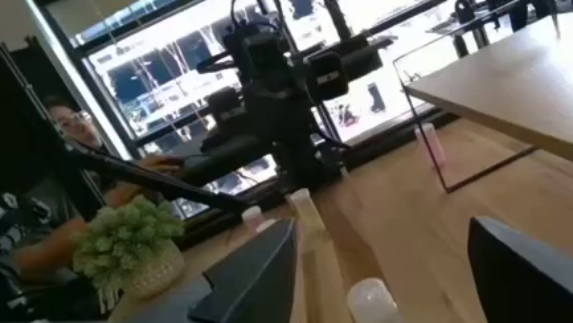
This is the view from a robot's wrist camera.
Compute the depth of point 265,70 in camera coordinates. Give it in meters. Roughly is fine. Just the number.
0.62
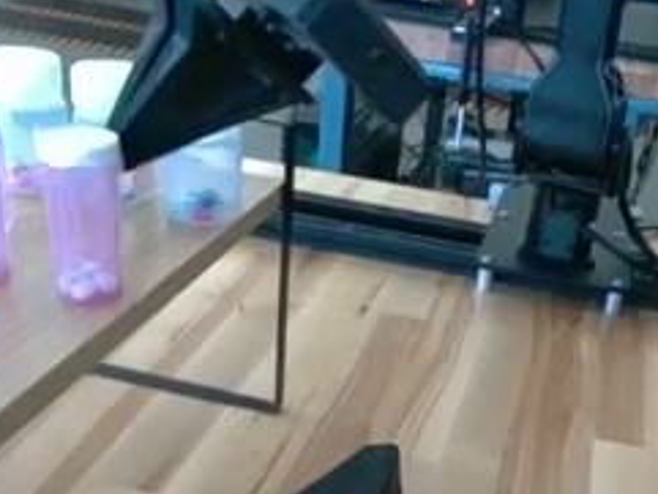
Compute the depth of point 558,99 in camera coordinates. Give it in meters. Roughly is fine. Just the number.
0.66
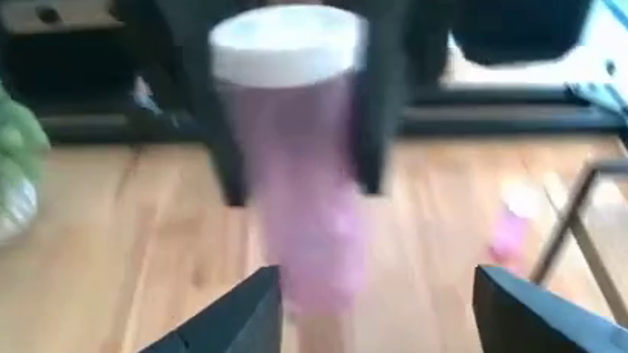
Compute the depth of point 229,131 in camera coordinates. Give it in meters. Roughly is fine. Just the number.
0.10
